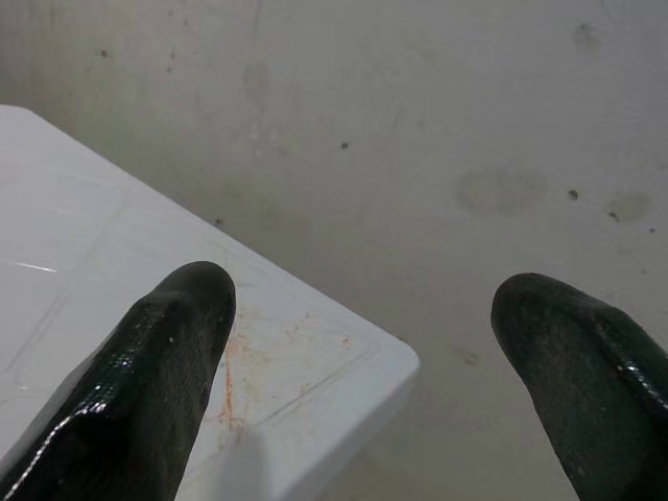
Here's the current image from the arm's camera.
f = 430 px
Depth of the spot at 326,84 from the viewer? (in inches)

19.1

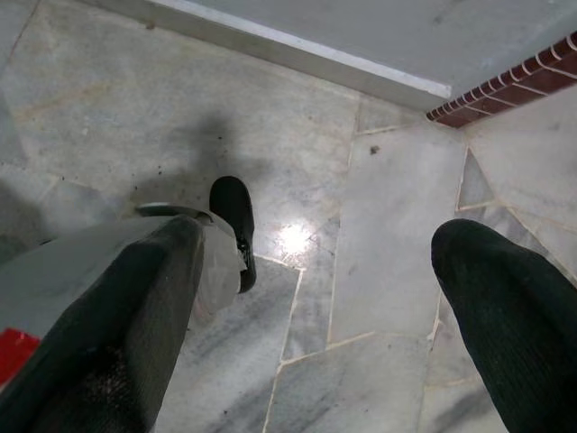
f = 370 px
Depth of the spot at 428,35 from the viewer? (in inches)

16.5

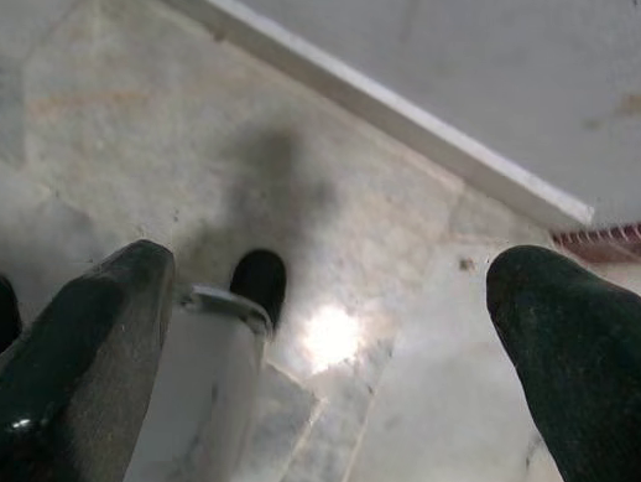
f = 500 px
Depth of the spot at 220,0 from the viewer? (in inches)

21.5

